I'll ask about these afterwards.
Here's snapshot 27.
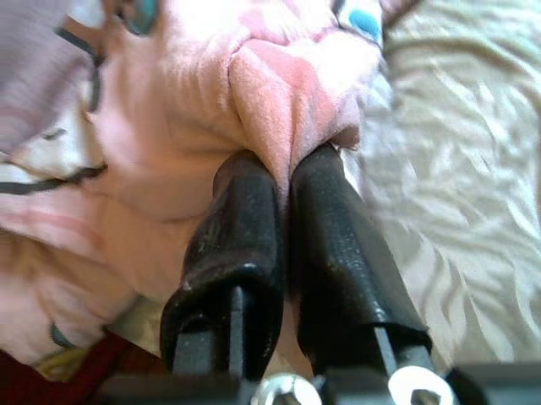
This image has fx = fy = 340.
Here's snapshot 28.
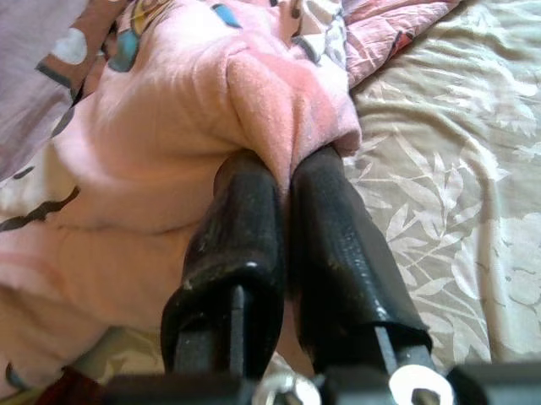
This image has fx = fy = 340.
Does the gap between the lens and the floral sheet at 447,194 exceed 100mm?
Yes
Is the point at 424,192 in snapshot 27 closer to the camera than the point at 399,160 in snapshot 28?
Yes
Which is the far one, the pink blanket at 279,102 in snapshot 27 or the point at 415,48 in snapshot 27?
The point at 415,48 in snapshot 27
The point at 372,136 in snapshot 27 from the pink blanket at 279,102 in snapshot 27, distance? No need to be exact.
211mm
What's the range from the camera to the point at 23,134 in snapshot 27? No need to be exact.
248mm
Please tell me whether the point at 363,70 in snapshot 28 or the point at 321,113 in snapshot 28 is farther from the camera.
The point at 363,70 in snapshot 28
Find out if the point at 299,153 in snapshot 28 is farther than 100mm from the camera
No
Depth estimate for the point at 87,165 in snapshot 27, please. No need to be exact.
242mm
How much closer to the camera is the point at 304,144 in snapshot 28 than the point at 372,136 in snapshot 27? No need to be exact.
193mm
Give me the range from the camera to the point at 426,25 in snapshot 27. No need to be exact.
293mm
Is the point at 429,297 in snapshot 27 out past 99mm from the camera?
Yes
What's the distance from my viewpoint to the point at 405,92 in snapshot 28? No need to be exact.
325mm
